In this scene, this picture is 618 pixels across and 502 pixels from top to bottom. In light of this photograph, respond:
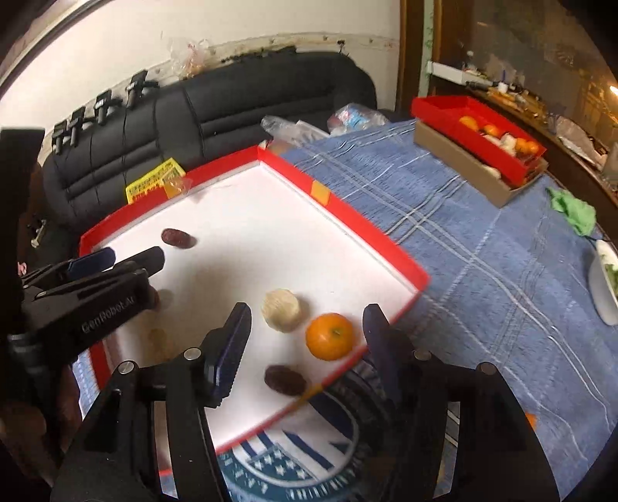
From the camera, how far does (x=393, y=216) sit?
245 millimetres

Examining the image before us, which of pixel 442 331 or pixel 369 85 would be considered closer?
pixel 442 331

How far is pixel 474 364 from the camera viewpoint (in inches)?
5.49

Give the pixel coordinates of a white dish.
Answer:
(605,285)

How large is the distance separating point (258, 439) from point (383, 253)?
178 millimetres

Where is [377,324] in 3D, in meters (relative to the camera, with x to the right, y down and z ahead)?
(0.031, 0.031, 0.095)

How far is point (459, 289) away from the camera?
0.184 metres

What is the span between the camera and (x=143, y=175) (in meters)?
0.824

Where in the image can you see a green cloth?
(573, 210)

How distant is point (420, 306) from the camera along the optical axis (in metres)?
0.178

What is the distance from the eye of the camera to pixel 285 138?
0.780 metres

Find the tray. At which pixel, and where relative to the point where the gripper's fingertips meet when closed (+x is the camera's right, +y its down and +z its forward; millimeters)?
(367, 227), offset (53, -58, 74)

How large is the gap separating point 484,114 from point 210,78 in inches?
40.14

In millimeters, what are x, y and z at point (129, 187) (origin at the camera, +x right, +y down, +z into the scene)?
(-688, -252, 717)

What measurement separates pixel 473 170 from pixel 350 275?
0.265 meters

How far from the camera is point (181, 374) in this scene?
0.209ft

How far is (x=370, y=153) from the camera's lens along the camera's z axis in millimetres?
325

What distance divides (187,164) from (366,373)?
103.1 cm

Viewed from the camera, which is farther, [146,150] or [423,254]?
[146,150]

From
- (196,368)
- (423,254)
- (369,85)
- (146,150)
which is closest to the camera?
(196,368)
